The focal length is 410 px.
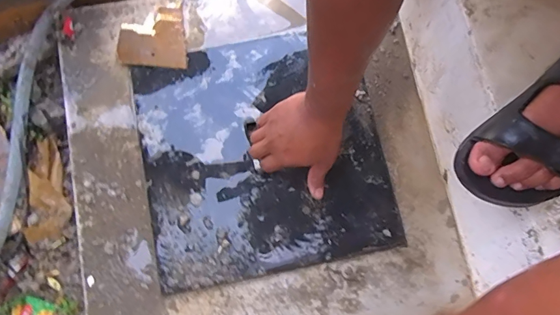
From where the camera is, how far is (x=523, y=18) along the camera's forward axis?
0.454m

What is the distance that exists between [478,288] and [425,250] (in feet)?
0.258

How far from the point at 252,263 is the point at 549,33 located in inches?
17.46

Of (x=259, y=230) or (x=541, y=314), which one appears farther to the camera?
(x=259, y=230)

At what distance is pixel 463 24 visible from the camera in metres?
0.461

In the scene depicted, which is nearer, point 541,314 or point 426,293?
point 541,314

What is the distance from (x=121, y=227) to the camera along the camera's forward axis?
563 millimetres

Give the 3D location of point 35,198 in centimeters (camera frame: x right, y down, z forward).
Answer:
(-34.8, 5.9, 57.3)

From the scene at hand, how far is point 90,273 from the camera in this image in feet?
1.802

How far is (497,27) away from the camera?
17.85 inches

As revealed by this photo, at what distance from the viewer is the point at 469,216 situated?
531 mm

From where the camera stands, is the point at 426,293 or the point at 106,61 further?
the point at 106,61

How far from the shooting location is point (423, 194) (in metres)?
0.584

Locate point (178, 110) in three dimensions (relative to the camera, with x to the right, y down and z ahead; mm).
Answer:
(-149, -68, 593)

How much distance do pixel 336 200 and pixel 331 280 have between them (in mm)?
108

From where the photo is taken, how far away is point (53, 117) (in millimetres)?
610

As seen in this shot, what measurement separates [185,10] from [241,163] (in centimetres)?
25.9

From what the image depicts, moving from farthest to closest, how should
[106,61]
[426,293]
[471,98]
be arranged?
1. [106,61]
2. [426,293]
3. [471,98]

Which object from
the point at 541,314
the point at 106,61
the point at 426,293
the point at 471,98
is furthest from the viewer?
the point at 106,61

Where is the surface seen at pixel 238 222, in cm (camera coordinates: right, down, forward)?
(-5.7, 8.9, 56.1)

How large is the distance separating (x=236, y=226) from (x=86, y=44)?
0.357 meters

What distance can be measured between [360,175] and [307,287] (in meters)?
0.170

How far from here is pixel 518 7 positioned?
1.502ft
